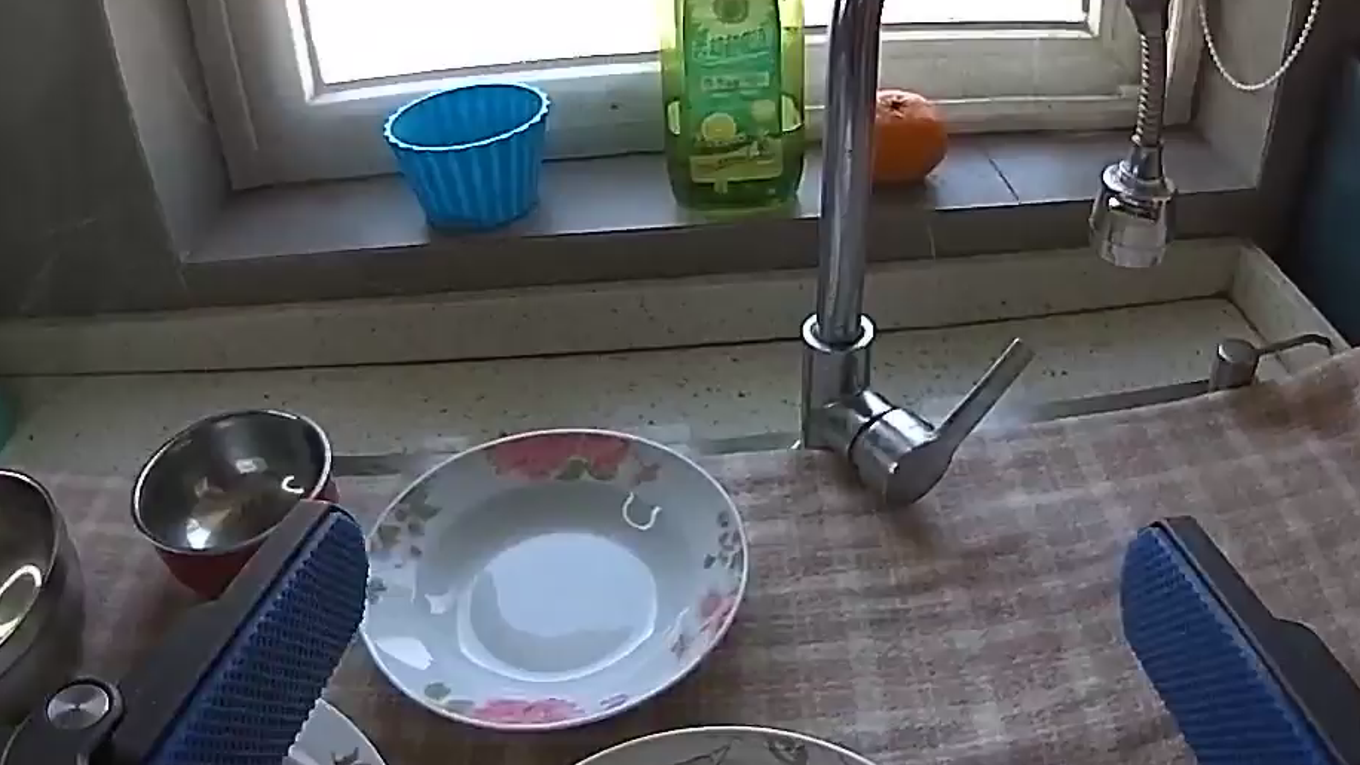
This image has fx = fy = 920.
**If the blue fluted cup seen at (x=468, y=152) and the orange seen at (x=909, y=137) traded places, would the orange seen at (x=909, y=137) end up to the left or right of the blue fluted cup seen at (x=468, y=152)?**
left

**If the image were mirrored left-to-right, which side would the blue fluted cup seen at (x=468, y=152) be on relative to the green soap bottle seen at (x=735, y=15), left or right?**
right

